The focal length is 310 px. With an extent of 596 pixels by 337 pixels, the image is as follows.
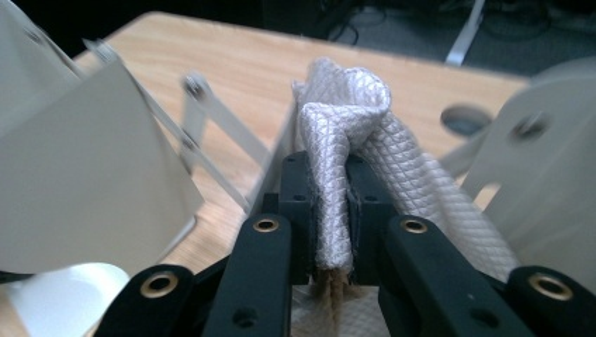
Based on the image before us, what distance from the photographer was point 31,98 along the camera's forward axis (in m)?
0.204

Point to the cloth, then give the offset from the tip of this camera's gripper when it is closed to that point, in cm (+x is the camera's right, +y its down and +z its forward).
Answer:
(343, 120), offset (0.7, -2.3, -1.0)

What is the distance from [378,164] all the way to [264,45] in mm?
376

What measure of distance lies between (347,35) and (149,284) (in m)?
1.716

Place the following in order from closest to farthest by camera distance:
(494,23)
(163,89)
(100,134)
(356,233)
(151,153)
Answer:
1. (356,233)
2. (100,134)
3. (151,153)
4. (163,89)
5. (494,23)

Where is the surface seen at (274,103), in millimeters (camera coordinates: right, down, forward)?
(-26, -74, 349)

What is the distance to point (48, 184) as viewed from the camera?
0.482 feet

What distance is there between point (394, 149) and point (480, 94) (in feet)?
0.914

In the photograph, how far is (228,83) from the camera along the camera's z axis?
0.384m

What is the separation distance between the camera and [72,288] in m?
0.239

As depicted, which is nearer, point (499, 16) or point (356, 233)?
point (356, 233)

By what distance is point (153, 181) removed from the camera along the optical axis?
0.660 ft

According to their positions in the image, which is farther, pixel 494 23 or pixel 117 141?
pixel 494 23

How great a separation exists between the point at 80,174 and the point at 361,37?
1.629 metres

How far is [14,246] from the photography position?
0.149 metres

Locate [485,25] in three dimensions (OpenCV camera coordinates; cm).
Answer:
(93.7, -71.0, 151.0)

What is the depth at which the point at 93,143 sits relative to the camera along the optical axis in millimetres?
156

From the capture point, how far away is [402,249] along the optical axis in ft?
0.206
